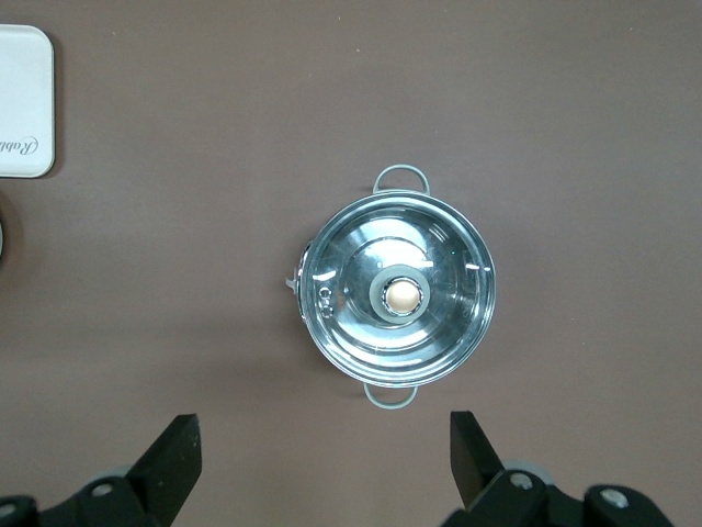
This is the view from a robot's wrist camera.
larger camera distance the lidded pot seen at [397, 288] or the point at [119, 419]: the point at [119, 419]
distance camera to the point at [315, 201]: 64.5 cm
dist the point at [498, 441] to the lidded pot seen at [397, 288]: 36.0 cm
lens-to-point at [498, 441] distance: 66.5 cm
the point at [362, 175] z-depth: 64.3 cm
distance camera to the point at [54, 425]: 66.0 cm
the point at [528, 284] camera depth: 65.2 cm
camera-to-point at [606, 343] distance: 65.8 cm
